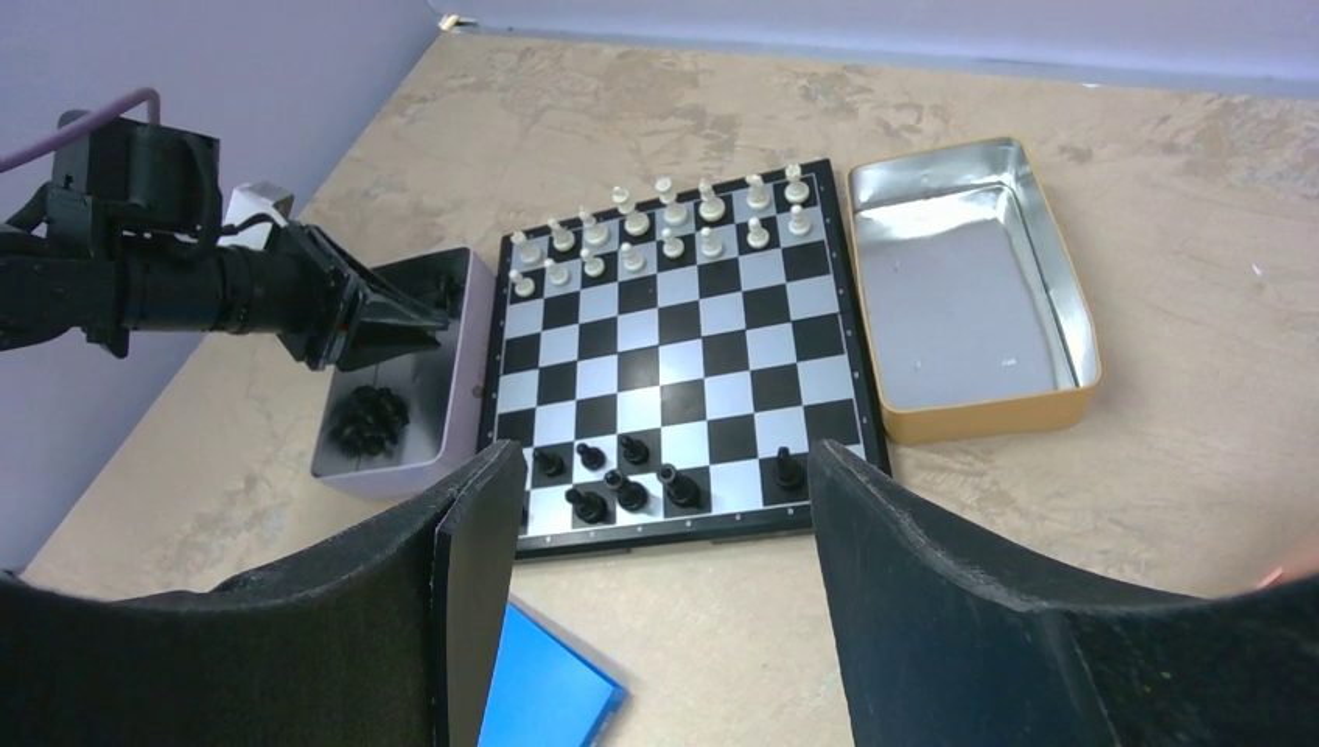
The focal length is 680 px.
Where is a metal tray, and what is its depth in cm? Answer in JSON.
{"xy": [972, 302], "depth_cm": 44.4}
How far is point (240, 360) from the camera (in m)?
0.64
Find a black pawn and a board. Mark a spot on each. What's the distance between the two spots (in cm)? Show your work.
Black pawn: at (680, 486), depth ≈ 42.4 cm
Board: at (694, 357), depth ≈ 47.1 cm
Offset across the image ≈ 8.3 cm
Depth offset = 47.1 - 42.4 = 4.7 cm
Total distance = sqrt(offset across the image^2 + depth offset^2) = sqrt(8.3^2 + 4.7^2) = 9.5 cm
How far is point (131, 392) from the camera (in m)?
0.65
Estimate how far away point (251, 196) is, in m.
0.50
